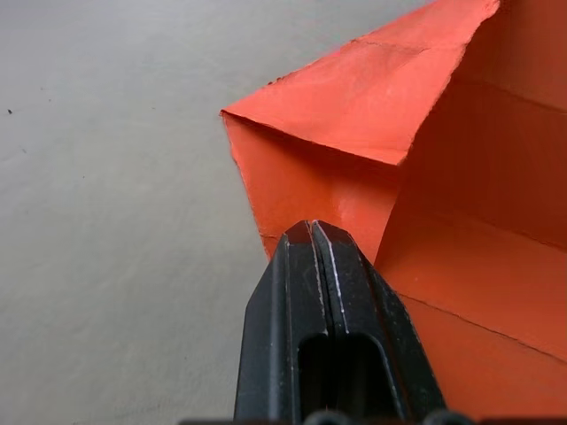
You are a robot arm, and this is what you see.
Work out which of the surface at (514, 332) and the surface at (224, 81) is closer to the camera.
=> The surface at (514, 332).
Please give distance of the surface at (224, 81) from the surface at (139, 42).
=> About 4.7 cm.
Let me know the depth of the surface at (78, 361).
=> About 8.6 cm.
Work out how far the surface at (353, 286) is from the camera's viewpoint.
=> About 6.5 cm.
I'd like the distance from the camera to the surface at (78, 144).
=> About 12.3 cm.
What's the distance to the surface at (537, 328) from the camera position?
=> About 9.1 cm.
